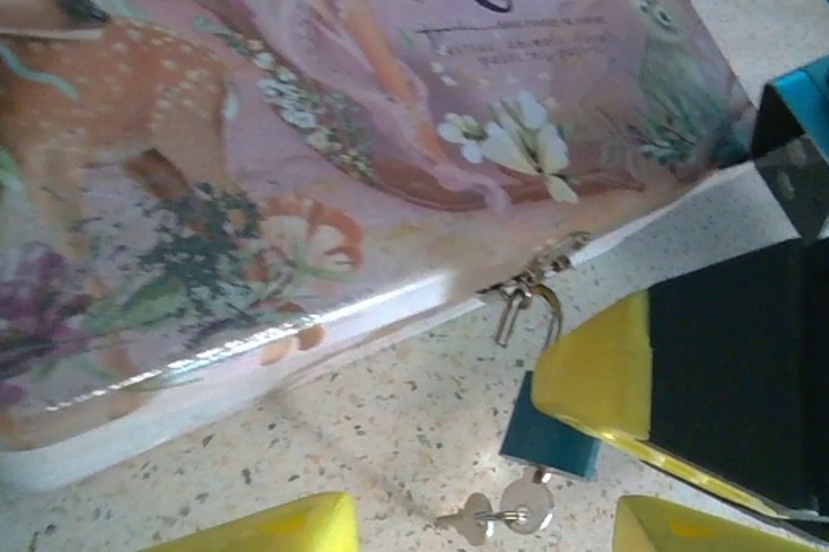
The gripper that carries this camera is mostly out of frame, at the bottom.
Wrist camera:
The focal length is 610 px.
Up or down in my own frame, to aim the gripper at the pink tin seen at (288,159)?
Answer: Up.
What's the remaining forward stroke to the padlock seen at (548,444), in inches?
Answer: 2.1 inches.
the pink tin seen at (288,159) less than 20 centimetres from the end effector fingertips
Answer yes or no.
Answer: Yes.
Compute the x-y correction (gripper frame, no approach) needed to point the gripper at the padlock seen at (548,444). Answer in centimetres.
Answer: 1.6 centimetres right, 3.0 centimetres down.
